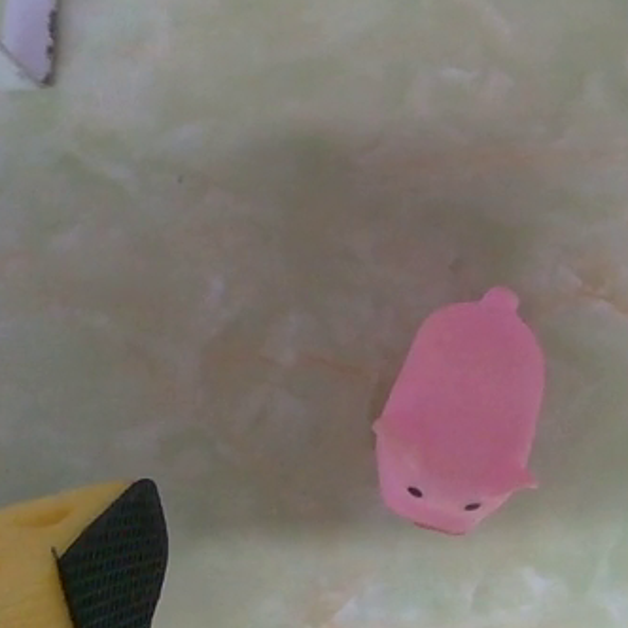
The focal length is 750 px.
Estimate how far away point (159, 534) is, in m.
0.094
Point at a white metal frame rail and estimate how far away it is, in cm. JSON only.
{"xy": [12, 63], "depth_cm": 16.3}
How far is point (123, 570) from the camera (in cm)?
8.3
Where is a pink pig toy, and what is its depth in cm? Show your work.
Position in the image: (454, 430)
Endpoints: (449, 531), (466, 303)
Size in the image = sqrt((466 - 449)^2 + (531 - 303)^2) = 229 px
Actual size ≈ 4.4 cm
Distance = focal length * actual size / size in the image = 750 * 4.4 / 229 = 14.4 cm
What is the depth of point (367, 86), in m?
0.184
